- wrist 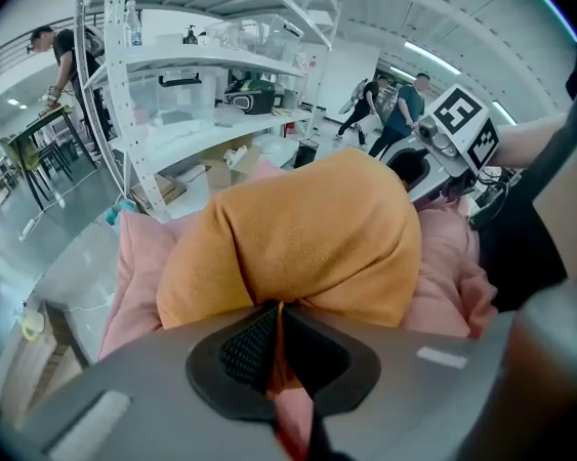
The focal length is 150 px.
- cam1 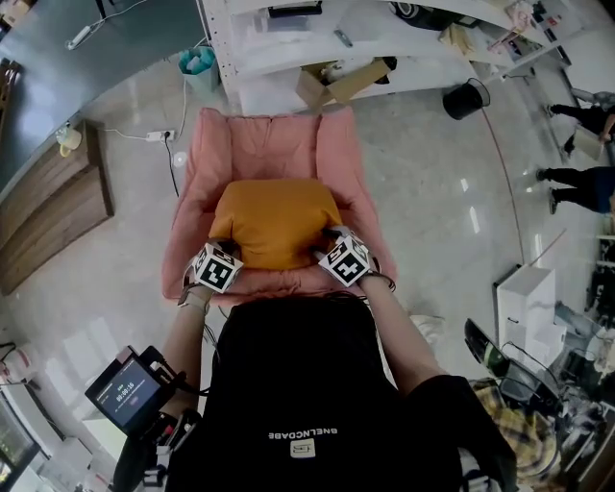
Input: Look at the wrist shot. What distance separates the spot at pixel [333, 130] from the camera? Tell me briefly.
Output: That's 146.2 in.
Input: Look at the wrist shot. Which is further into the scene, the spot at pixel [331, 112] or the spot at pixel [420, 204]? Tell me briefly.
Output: Probably the spot at pixel [331, 112].
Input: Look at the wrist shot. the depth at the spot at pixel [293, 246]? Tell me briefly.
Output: The camera is 4.2 in from the spot at pixel [293, 246].
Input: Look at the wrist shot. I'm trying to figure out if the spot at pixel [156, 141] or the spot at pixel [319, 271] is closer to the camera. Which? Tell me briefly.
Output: The spot at pixel [319, 271] is closer.
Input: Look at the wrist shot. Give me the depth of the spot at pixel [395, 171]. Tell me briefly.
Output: 8.7 in from the camera.
